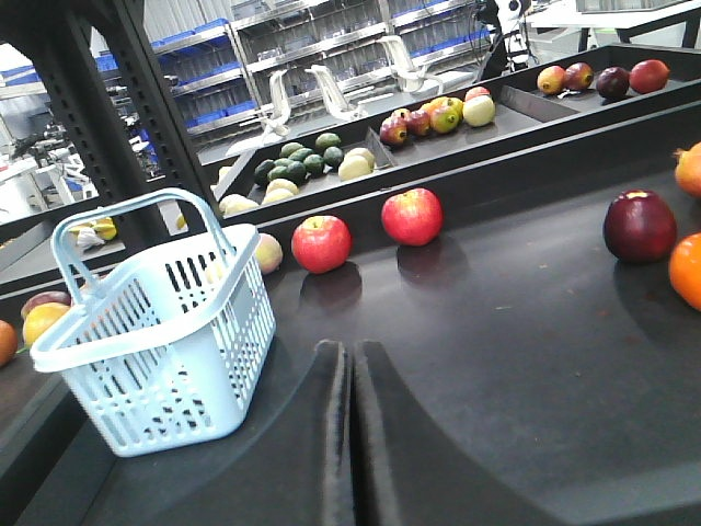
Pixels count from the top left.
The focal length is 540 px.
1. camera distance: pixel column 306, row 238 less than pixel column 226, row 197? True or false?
true
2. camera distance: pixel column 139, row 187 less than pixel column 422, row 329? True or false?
false
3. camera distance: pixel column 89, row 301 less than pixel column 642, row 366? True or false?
false
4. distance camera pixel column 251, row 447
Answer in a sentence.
In this image, the depth of pixel column 251, row 447 is roughly 3 inches.
